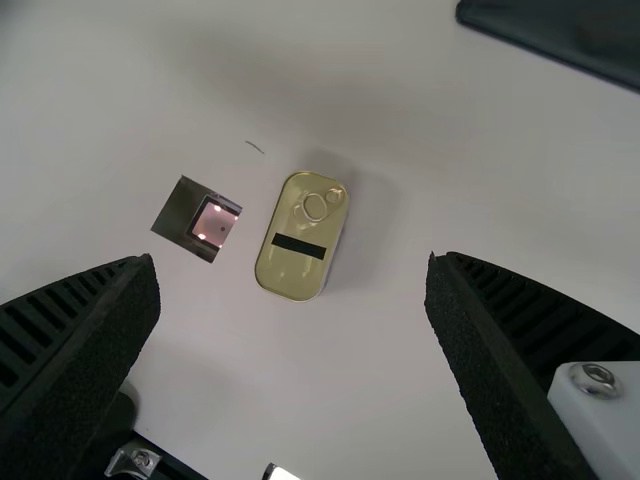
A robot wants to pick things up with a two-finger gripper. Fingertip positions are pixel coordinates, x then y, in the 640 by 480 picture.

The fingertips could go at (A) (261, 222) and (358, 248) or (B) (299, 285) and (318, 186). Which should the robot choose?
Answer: A

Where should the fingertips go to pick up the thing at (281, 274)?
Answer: [[265, 227], [351, 254]]

